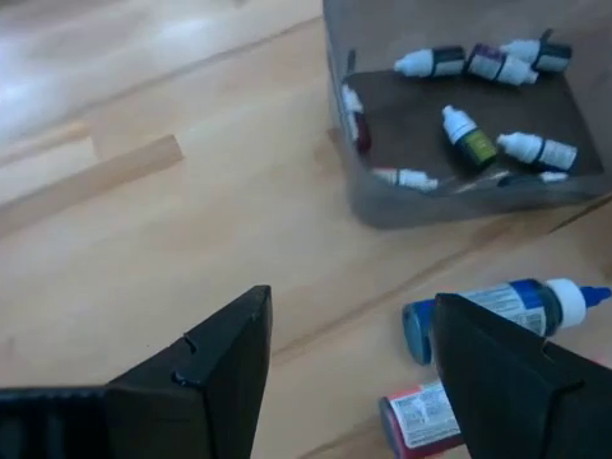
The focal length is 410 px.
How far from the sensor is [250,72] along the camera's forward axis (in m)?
0.303

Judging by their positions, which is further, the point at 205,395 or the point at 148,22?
the point at 148,22

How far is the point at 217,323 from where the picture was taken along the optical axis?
0.082 metres

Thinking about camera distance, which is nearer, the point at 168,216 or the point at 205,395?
the point at 205,395

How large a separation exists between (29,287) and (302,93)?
0.711 ft

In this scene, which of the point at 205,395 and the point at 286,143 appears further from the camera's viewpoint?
the point at 286,143

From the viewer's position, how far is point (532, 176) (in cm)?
25.7

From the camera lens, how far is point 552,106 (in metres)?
0.290

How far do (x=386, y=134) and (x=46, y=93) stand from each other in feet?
0.800

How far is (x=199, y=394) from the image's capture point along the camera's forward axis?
0.057 m

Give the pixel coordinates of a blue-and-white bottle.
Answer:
(504, 310)

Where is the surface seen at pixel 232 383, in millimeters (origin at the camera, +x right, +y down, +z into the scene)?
(-13, 27, 71)

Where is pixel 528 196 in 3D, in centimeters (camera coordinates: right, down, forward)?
(14.0, -2.1, 25.5)

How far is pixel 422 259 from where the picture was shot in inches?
10.07

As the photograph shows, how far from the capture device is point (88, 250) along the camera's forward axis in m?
0.260

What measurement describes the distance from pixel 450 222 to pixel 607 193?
0.108 meters

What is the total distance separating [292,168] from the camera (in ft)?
0.909

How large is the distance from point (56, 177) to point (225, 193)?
0.113 metres
